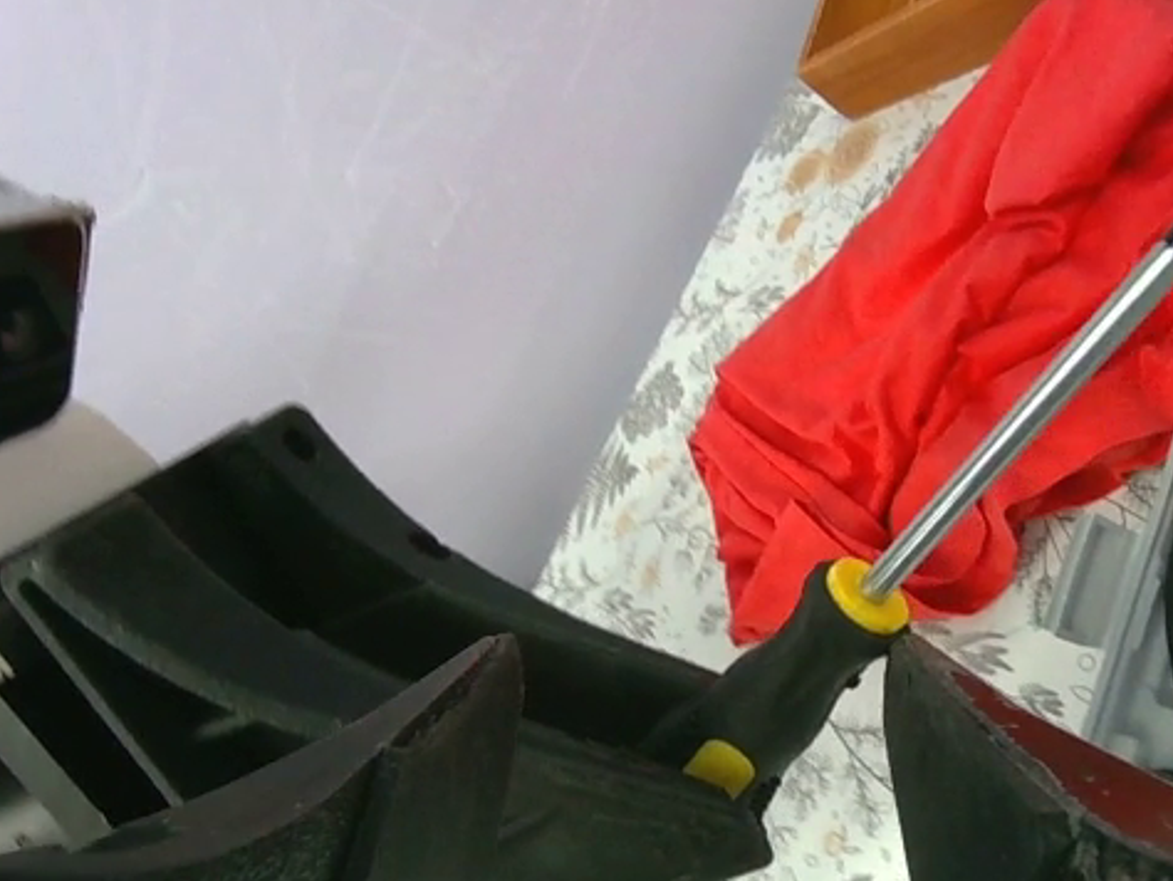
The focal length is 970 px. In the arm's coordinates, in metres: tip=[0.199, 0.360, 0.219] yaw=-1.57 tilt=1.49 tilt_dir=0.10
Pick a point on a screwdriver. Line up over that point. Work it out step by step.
Screwdriver: pixel (758, 716)
Going straight down, the gripper lands at: (757, 683)
Error right in the image ≈ -0.003 m
Error up in the image ≈ -0.005 m
Image right, in the arm's axes = (cos(yaw), sin(yaw)) = (cos(-1.57), sin(-1.57)) = (0.001, -1.000)
Image up, in the arm's axes = (-sin(yaw), cos(yaw)) = (1.000, 0.001)
Move = error right · image right + error up · image up = -0.003 · (0.001, -1.000) + (-0.005) · (1.000, 0.001) = (-0.005, 0.003) m
Target = tip + move = (0.199, 0.360) + (-0.005, 0.003) = (0.194, 0.363) m
Length of the move = √((-0.005)² + 0.003²) = 0.006 m
Already lined up (within 0.02 m)? 0.006 < 0.02, so yes
